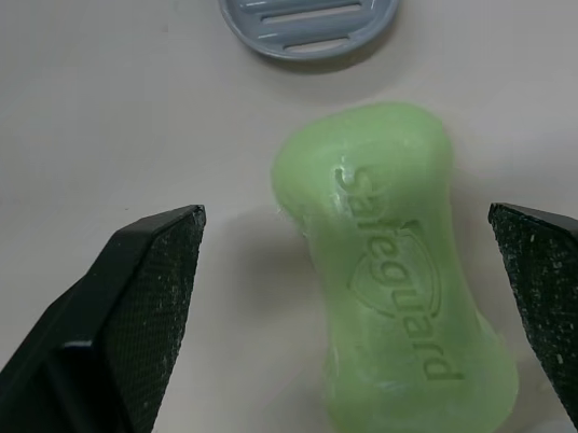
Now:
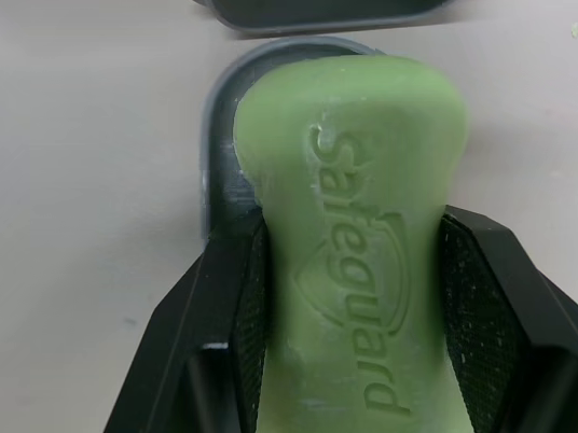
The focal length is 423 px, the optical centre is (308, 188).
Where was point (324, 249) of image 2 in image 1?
moved
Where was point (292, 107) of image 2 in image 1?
moved
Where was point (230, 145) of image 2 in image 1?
moved
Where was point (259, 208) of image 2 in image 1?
on the gripper
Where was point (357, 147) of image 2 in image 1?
moved
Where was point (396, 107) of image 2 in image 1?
moved
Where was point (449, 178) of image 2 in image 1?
moved
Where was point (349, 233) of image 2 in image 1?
moved
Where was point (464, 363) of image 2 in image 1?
on the gripper
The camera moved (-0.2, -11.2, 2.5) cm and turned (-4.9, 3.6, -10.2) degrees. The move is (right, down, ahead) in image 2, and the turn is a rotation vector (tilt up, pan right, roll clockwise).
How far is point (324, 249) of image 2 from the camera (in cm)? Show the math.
In image 1: it moved, so can't triangulate
Depth by eye ≈ 8.0 cm
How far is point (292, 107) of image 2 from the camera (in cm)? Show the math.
In image 1: it moved, so can't triangulate
Depth by eye ≈ 8.0 cm
